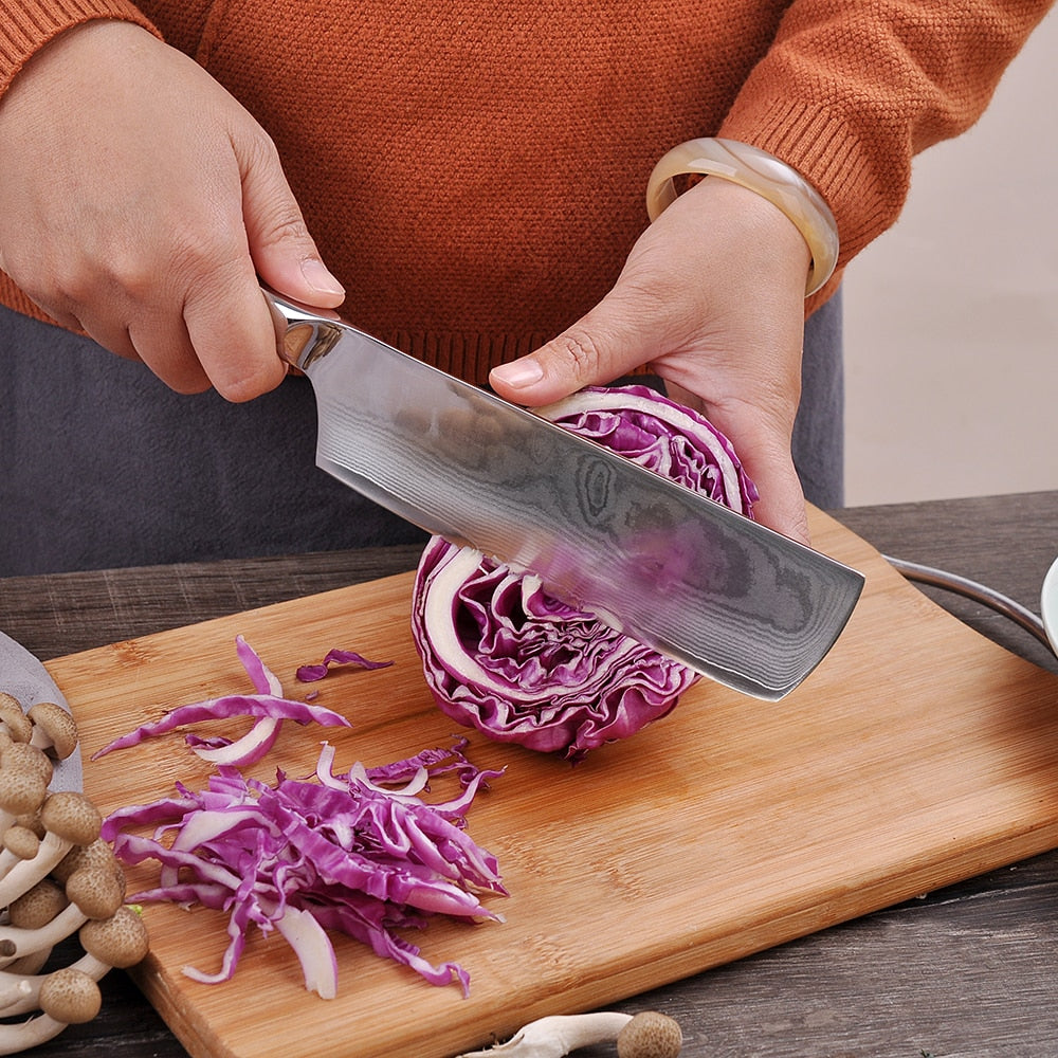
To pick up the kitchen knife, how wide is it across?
About 4.3 cm.
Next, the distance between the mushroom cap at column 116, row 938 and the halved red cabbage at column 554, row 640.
About 17.9 cm.
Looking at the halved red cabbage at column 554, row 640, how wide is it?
About 12.2 cm.
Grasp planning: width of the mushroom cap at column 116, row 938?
About 1.8 cm.
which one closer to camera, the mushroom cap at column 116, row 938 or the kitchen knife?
The mushroom cap.
